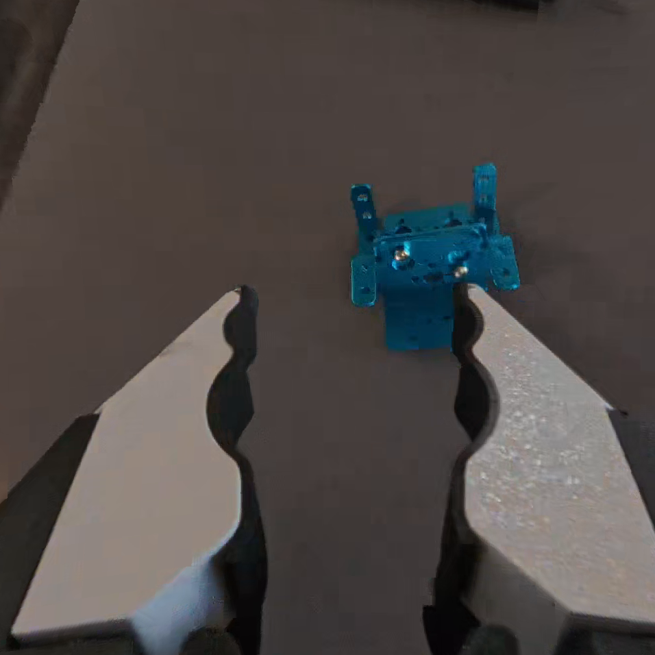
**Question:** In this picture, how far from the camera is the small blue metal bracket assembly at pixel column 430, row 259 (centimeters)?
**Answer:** Seen from the camera, the small blue metal bracket assembly at pixel column 430, row 259 lies at a depth of 20.4 centimetres.

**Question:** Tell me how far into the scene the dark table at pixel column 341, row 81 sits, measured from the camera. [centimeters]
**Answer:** The depth at the dark table at pixel column 341, row 81 is 26.7 centimetres.

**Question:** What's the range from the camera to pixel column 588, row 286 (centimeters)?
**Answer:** The depth of pixel column 588, row 286 is 22.1 centimetres.

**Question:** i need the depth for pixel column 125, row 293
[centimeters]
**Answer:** Relative to the camera, pixel column 125, row 293 sits at a depth of 24.9 centimetres.

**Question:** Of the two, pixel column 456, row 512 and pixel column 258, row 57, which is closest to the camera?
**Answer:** Of pixel column 456, row 512 and pixel column 258, row 57, the camera is closer to pixel column 456, row 512.

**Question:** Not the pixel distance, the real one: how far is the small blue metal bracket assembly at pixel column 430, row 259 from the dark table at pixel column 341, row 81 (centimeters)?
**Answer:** The 3D distance between the small blue metal bracket assembly at pixel column 430, row 259 and the dark table at pixel column 341, row 81 comes to 11.6 centimetres.

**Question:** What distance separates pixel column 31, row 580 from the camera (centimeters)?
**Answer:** The camera sees pixel column 31, row 580 at a depth of 6.8 centimetres.

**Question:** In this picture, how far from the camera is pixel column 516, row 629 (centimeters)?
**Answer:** From the viewpoint of this photo, pixel column 516, row 629 is 6.6 centimetres away.

